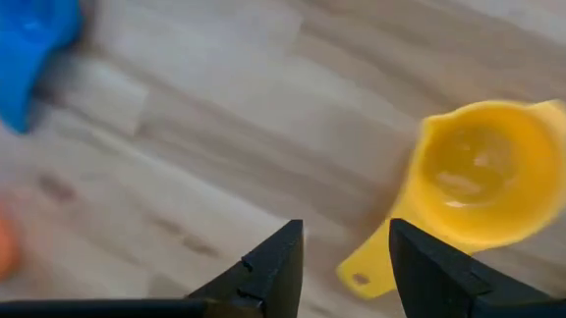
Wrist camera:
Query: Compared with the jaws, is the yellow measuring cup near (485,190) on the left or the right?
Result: right
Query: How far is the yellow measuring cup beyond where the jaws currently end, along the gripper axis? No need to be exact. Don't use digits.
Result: eight centimetres
